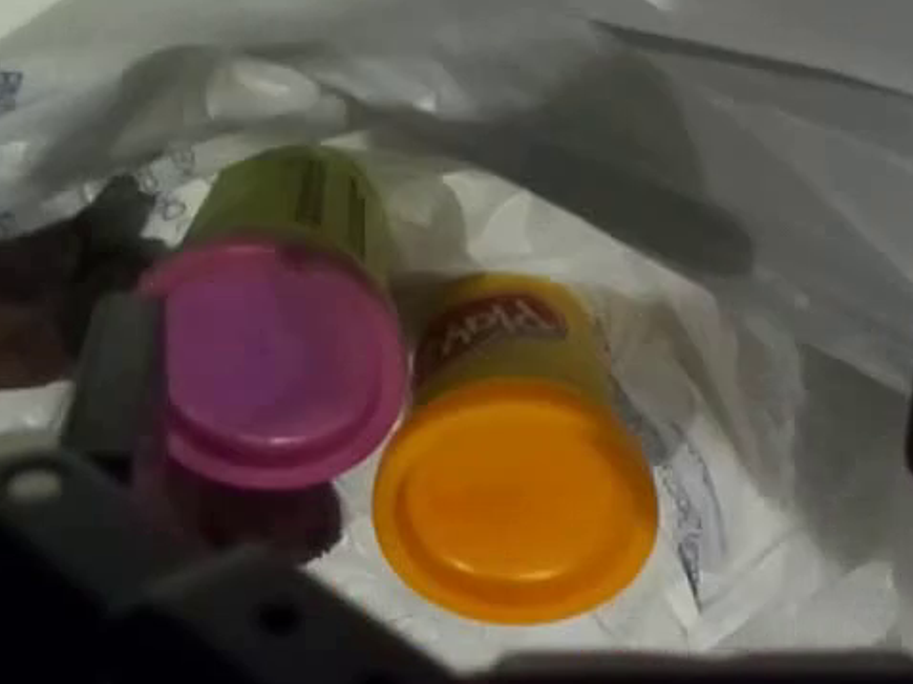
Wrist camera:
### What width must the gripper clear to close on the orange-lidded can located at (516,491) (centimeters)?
~4.6 cm

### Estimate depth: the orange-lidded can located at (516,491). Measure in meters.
~0.252 m

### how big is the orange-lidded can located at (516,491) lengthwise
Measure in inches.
~2.5 in

